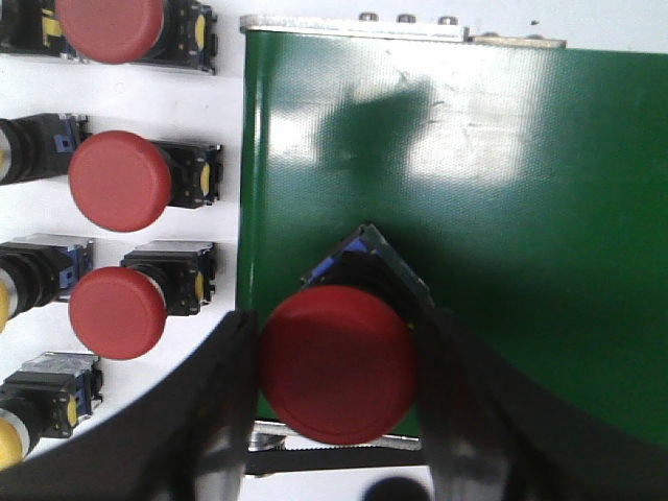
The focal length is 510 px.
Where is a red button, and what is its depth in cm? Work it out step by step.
Location: (337, 350)
Edge pixels: (338, 286), (338, 444)
Size in the image = 444 - 286 = 158 px
Physical size ≈ 3.6 cm
Distance from the camera = focal length * physical size / size in the image = 510 * 3.6 / 158 = 11.6 cm
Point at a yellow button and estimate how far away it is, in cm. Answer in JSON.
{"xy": [10, 440], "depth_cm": 21.6}
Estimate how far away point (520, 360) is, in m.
0.19
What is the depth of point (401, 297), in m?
0.15
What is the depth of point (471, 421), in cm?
8.7
